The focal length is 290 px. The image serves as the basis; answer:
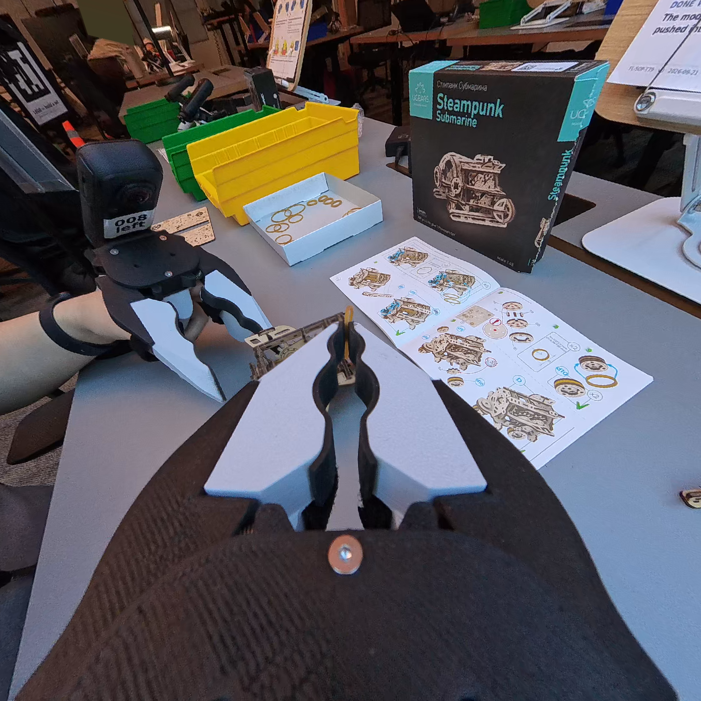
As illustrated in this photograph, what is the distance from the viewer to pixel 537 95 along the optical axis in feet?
0.763

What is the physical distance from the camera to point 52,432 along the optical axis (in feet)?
1.468

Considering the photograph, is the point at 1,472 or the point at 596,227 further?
the point at 1,472

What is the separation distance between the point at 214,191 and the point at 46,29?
673.9 centimetres

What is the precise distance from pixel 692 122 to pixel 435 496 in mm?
353

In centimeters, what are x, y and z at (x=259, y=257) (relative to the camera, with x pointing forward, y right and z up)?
(46.2, -14.3, 14.7)

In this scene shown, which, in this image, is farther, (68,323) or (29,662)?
(68,323)

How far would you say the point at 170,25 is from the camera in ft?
11.210

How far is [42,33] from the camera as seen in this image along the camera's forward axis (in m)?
4.081

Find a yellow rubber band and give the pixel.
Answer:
(347,336)

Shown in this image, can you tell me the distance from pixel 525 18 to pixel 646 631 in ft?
7.646

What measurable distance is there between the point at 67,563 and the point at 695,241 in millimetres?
647

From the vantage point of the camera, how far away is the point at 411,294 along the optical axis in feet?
1.111

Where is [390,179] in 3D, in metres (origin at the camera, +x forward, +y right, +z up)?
(0.559, 0.075, 0.326)

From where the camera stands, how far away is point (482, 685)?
3.8 cm

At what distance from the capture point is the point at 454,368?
0.875 ft

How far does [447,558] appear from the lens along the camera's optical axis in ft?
0.163

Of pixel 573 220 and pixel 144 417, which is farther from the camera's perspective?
pixel 573 220
